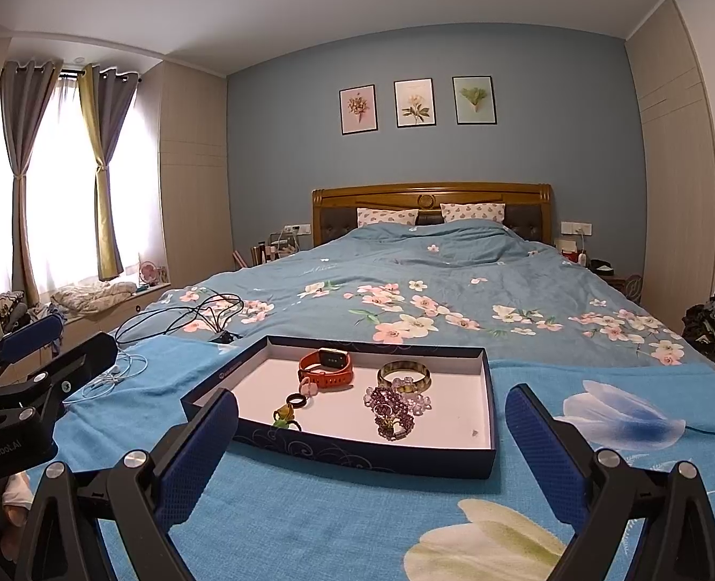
Would you say the spot at pixel (377,306) sits under 10 inches away from the camera? Answer yes or no. Answer: No.
Which is further off, the spot at pixel (542,477) or the spot at pixel (264,143)? Answer: The spot at pixel (264,143).
Quick one: depth of the spot at pixel (235,145)? A rough figure will do. Write numbers in words. Answer: One hundred nine inches.
Checking: how far is the spot at pixel (585,107) from my camera right now? A rough figure will do. Write numbers in words. Answer: Sixty-seven inches.
How far away from the viewer does the spot at pixel (284,494) sit? A rough figure will do. Write numbers in words. Answer: Eight inches.
Q: distance between the spot at pixel (377,306) and the spot at pixel (268,302)? A rough figure will do. Write numbers in words. Answer: Nineteen inches.
